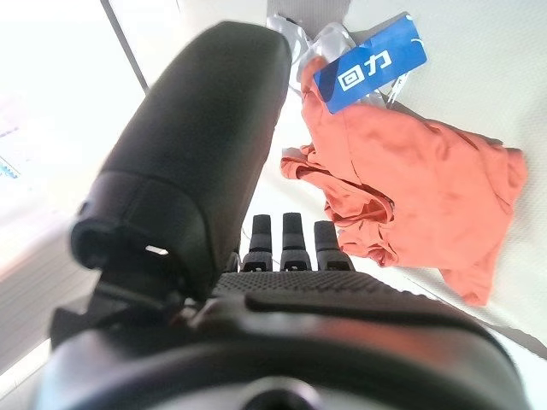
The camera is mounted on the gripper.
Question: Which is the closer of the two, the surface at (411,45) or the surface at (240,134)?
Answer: The surface at (240,134)

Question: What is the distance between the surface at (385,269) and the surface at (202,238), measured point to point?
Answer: 54.0 cm

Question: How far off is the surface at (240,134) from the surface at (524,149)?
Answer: 33.0 cm

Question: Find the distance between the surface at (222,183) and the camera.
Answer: 5.8 cm

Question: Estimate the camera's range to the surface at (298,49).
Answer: 36.6 cm

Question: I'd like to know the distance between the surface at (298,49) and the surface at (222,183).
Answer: 38.1 cm

